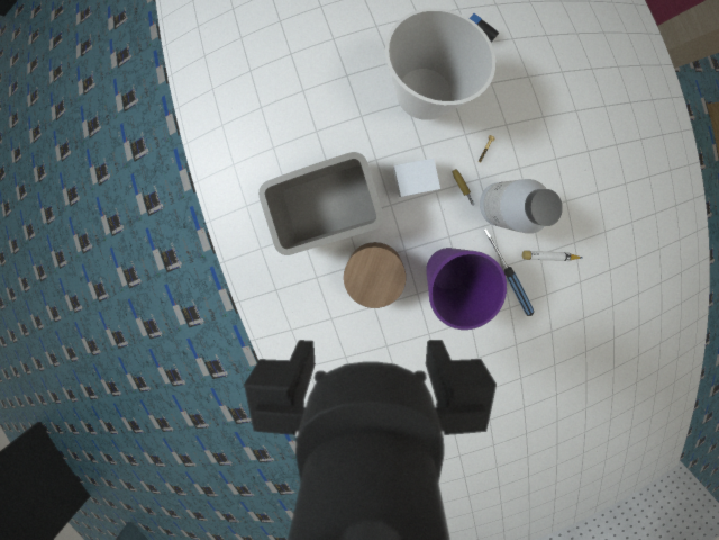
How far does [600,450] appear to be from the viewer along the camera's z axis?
0.41 m

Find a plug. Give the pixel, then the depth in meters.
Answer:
(462, 185), 0.336 meters

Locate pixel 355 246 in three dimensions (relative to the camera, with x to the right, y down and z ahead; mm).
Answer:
(-4, -25, 365)

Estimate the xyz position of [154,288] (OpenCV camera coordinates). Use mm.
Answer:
(-940, 85, 1346)

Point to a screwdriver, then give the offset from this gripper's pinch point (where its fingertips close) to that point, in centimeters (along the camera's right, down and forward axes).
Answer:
[513, 281], offset (16.8, -3.1, 17.6)

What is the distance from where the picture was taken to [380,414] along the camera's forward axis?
87 mm

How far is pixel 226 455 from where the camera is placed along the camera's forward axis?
1522mm

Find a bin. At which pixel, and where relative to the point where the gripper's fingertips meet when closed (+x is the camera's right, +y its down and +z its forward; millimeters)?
[320,204], offset (-47, -115, 179)

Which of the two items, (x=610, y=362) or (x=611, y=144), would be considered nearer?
(x=611, y=144)

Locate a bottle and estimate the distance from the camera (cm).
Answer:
(520, 205), 25.5 cm

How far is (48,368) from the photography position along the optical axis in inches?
60.57

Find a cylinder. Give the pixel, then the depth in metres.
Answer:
(374, 276), 0.329 metres

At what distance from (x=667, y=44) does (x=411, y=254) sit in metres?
1.37

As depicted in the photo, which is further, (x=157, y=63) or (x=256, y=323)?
(x=157, y=63)

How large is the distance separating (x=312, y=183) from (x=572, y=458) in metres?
0.57

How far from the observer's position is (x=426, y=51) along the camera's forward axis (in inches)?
11.00

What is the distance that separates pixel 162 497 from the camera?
1684mm

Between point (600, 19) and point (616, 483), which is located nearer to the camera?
point (600, 19)

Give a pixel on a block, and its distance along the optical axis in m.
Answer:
(416,177), 0.314 m

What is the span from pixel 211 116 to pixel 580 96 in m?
0.45

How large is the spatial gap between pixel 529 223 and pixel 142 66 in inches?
67.33

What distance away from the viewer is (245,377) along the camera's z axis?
1.40 m

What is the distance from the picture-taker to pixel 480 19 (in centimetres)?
28.9
